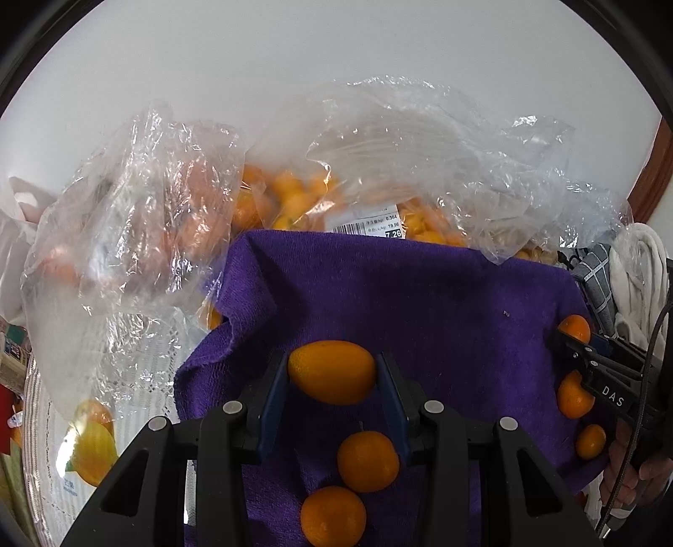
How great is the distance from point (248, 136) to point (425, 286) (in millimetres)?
191

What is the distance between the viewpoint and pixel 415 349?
6.41 inches

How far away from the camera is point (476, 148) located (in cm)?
17.7

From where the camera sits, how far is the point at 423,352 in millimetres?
162

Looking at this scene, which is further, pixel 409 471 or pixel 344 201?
pixel 344 201

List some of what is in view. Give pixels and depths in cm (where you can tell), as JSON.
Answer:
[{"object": "purple towel", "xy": [400, 303], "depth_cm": 17.9}, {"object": "oval kumquat", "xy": [331, 371], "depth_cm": 10.7}, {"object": "white mat", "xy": [46, 425]}]

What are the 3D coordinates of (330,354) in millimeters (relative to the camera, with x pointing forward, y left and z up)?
(112, 1, -28)

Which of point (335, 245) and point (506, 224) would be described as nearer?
point (335, 245)

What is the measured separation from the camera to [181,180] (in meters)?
0.14

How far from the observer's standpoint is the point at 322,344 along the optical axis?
119 mm

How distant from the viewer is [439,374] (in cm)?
15.4

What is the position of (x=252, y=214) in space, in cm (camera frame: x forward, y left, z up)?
(17.0, 5.6, 5.4)

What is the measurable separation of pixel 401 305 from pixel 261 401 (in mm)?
126

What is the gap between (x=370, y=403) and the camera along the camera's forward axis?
138mm

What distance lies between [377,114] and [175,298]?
190 millimetres

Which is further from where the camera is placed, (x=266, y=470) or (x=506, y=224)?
(x=506, y=224)

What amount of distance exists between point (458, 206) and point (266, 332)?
175 mm

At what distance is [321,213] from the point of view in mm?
174
